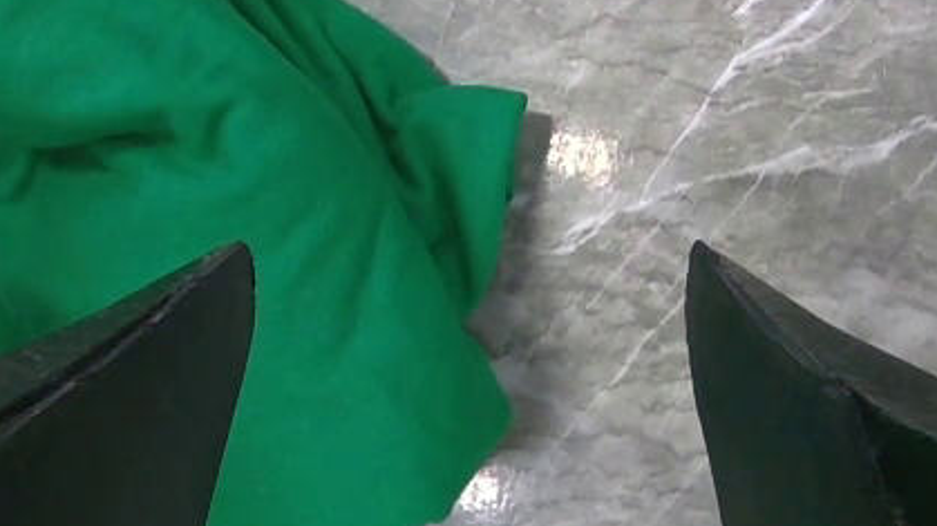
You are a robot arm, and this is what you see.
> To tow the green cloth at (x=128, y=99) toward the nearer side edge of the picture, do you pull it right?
No
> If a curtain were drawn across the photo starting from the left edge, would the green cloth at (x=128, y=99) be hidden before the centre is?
Yes
